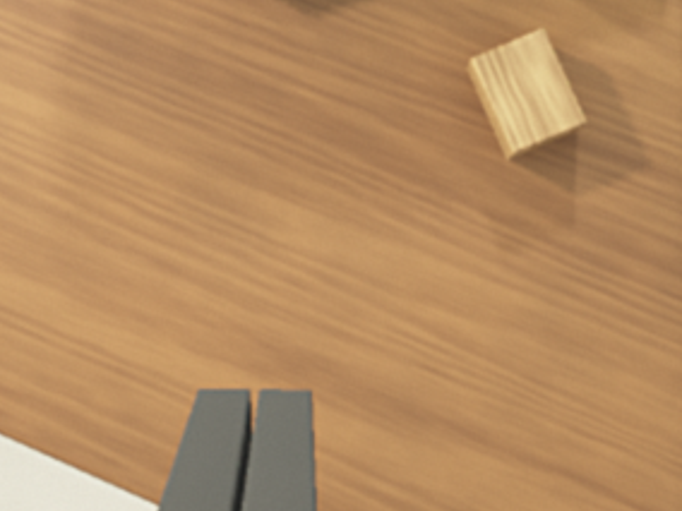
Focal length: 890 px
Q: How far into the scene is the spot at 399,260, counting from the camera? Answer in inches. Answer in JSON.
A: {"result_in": 16}
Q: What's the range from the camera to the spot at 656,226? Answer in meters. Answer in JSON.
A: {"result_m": 0.39}
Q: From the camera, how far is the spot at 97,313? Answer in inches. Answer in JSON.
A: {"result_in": 16}
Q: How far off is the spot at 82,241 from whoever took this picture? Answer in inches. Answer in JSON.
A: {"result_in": 16}
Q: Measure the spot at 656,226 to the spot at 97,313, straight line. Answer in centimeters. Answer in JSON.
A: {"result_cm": 25}
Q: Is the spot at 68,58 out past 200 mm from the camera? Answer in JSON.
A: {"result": true}
